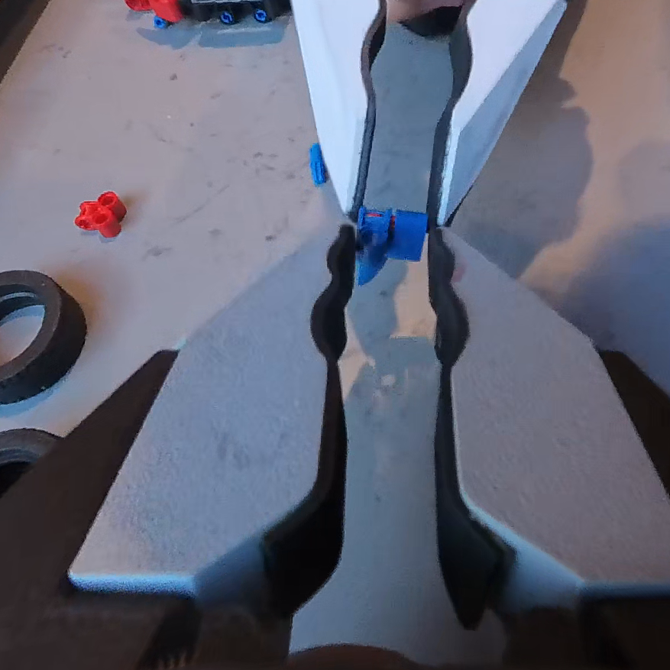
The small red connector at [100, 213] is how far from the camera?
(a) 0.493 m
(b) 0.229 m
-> b
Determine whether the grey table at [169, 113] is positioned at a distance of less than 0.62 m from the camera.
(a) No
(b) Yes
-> b
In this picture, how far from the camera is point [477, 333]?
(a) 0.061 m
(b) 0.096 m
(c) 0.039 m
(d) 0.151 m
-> b
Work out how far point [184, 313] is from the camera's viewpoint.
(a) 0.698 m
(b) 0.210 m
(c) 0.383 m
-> b
